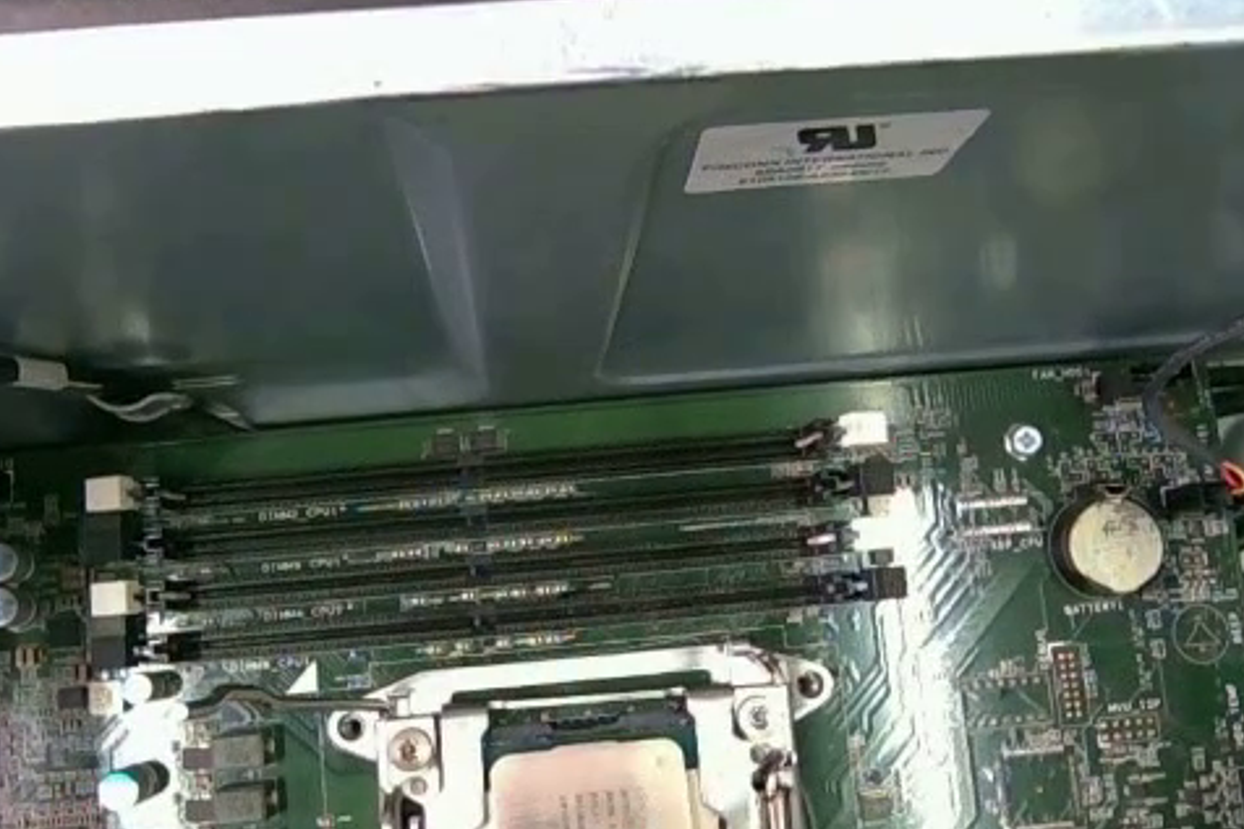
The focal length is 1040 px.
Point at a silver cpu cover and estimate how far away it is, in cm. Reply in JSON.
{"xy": [560, 696], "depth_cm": 20.9}
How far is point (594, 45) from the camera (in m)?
0.072
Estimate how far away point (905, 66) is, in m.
0.074
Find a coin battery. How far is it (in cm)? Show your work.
Pixel: (1104, 542)
Opposite edges: (1066, 504), (1148, 585)
Size in the image = sqrt((1148 - 1066)**2 + (585 - 504)**2) = 115 px
Physical size ~ 2.3 cm
Depth = focal length * physical size / size in the image = 1040 * 2.3 / 115 = 20.8 cm
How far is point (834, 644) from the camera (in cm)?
21.5
